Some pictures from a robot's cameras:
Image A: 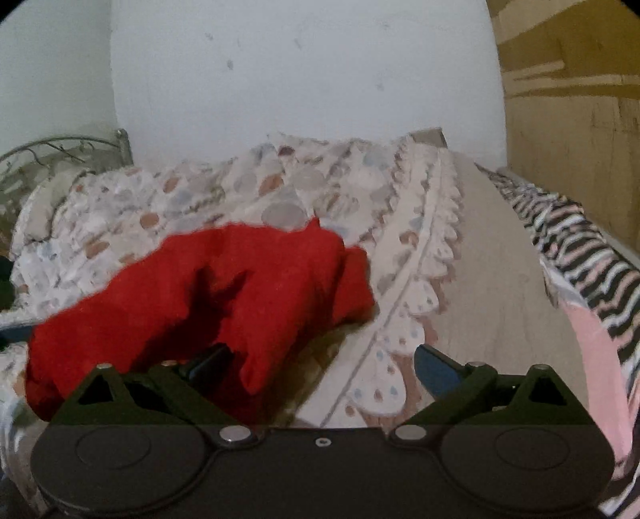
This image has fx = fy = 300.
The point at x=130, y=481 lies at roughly three centimetres from the camera.
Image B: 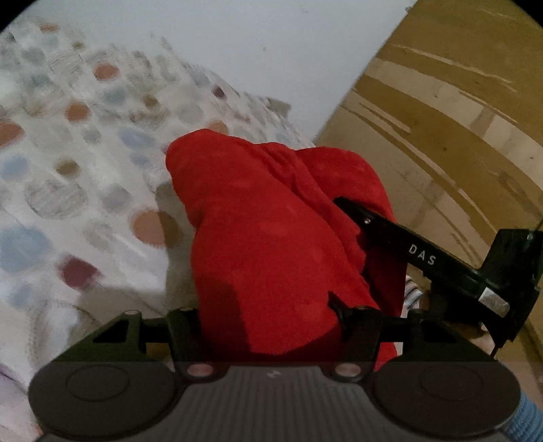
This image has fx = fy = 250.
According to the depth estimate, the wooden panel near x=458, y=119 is seventy-six centimetres from the camera.
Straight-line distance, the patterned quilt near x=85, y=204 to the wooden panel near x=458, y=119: one hundred twenty-two centimetres.
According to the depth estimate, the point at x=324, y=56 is one hundred twenty-one centimetres from the camera.
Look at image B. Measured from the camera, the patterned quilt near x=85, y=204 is twenty-four centimetres away.
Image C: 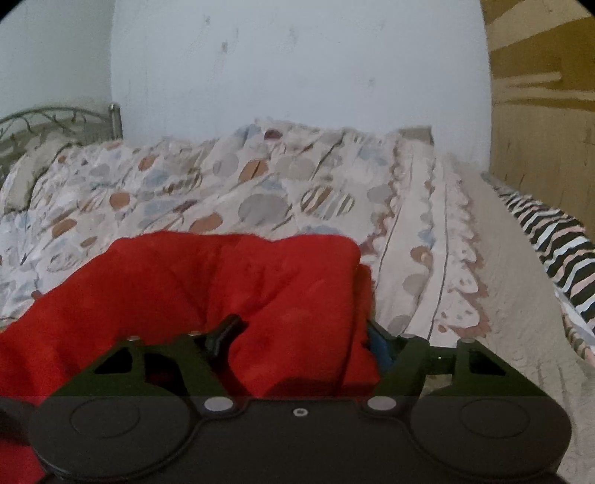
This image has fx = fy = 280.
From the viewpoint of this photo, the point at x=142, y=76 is one hundred thirty-three centimetres away.
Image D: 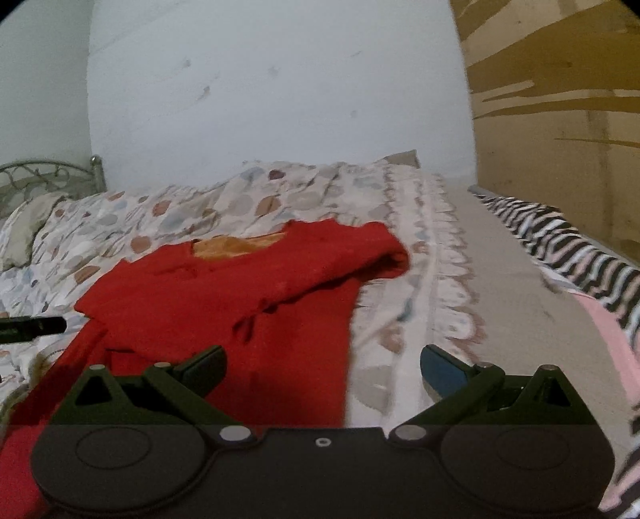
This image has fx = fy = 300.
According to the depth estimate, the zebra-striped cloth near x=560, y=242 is thirty-nine centimetres from the camera.
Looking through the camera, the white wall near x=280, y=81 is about one hundred twenty-nine centimetres away.
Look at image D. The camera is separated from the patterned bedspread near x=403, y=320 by twenty-four centimetres.
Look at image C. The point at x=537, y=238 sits thirty-five centimetres from the camera.
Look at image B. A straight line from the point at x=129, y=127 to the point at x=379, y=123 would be one hundred twenty centimetres long.
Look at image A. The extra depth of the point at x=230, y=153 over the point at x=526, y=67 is eighty-two centimetres.
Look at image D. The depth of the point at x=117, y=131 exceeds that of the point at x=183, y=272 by one hundred six centimetres.
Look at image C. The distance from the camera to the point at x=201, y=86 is one hundred thirty-one centimetres.
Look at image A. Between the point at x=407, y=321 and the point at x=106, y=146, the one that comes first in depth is the point at x=407, y=321.
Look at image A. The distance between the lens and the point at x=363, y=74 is one hundred nineteen centimetres.
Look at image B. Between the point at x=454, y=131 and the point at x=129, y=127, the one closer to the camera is the point at x=129, y=127.
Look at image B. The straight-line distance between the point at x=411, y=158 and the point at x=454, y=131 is twenty-five centimetres.
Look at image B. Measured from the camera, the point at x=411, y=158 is ninety-six centimetres away.
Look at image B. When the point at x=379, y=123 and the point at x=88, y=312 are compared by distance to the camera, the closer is the point at x=88, y=312.
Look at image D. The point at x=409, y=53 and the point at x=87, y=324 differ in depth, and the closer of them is the point at x=87, y=324.
